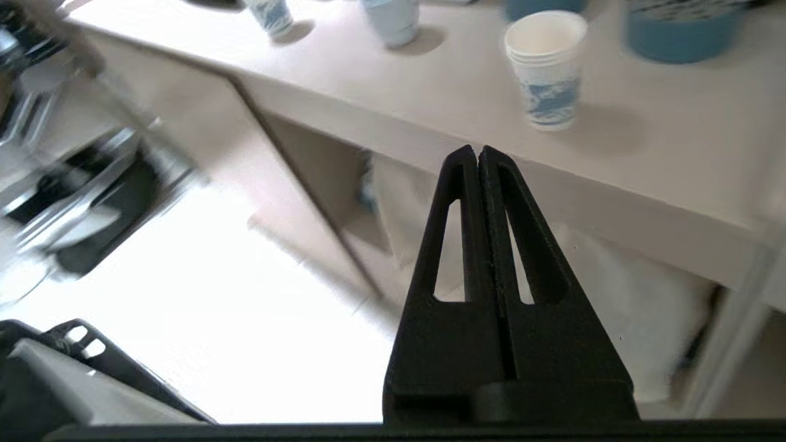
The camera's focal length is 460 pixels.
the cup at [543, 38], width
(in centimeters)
6.3 centimetres
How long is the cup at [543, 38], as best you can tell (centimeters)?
11.3 centimetres
